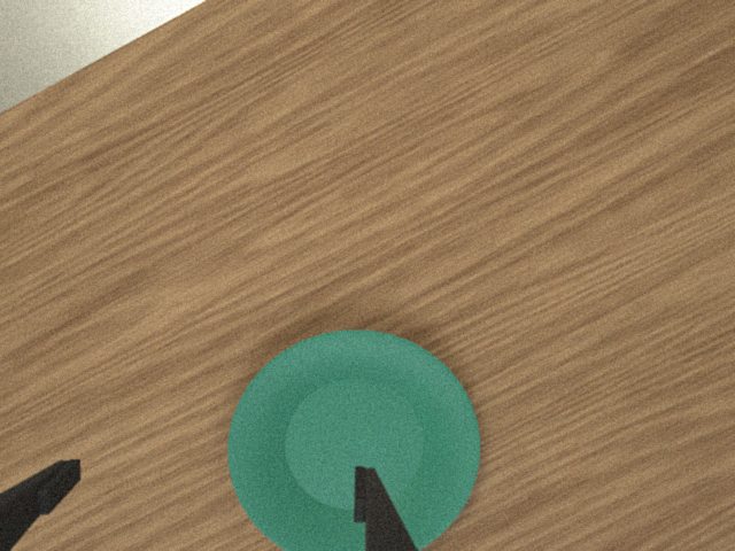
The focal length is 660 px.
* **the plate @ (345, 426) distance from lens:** 42.0 centimeters.
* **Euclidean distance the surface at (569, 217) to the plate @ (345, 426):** 19.2 centimeters.
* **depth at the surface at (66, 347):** 40.8 centimeters.
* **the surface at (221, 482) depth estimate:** 42.6 centimeters.
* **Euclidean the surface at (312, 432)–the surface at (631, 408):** 20.8 centimeters.
